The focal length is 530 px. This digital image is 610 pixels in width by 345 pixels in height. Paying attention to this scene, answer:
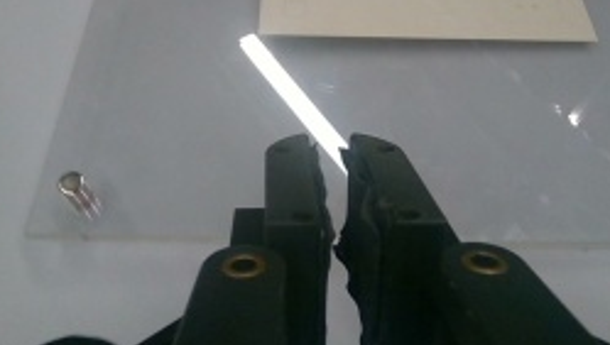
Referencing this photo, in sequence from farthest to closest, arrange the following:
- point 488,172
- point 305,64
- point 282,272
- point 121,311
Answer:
point 305,64 → point 488,172 → point 121,311 → point 282,272

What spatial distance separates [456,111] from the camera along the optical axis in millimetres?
199

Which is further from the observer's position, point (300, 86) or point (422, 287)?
point (300, 86)

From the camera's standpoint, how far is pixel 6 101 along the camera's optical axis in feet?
0.669

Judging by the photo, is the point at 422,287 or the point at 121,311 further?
the point at 121,311

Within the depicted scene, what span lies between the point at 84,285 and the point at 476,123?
0.477 feet

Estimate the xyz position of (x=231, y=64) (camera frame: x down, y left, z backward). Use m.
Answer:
(-0.044, 0.030, -0.212)

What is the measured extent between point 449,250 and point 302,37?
0.165 meters

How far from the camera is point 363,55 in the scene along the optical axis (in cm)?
21.4

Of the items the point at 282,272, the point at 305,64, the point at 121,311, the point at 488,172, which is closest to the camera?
the point at 282,272

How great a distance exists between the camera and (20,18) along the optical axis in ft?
0.748

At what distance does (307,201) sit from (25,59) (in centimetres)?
18.8

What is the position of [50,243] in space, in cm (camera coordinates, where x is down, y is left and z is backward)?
(2.3, 8.5, -17.4)

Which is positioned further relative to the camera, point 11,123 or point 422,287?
point 11,123

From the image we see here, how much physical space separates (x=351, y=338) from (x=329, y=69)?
0.103 m

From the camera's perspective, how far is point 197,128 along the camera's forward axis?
197 millimetres

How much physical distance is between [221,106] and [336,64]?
49 mm

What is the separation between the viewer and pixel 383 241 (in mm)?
75

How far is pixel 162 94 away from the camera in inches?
8.08

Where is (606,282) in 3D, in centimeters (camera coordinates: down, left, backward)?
(3.3, -9.1, -16.7)

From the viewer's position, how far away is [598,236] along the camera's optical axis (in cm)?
17.4

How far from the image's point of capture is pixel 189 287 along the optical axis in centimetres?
16.7

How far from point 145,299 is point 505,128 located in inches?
5.41
